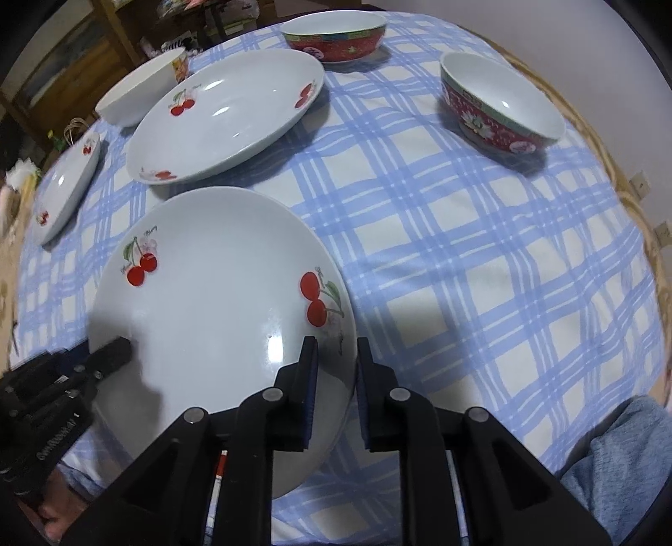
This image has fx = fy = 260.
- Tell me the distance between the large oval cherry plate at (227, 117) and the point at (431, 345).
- 9.7 inches
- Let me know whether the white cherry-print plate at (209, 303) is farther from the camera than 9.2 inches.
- no
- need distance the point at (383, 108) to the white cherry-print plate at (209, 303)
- 7.4 inches
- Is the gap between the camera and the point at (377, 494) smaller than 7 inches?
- yes
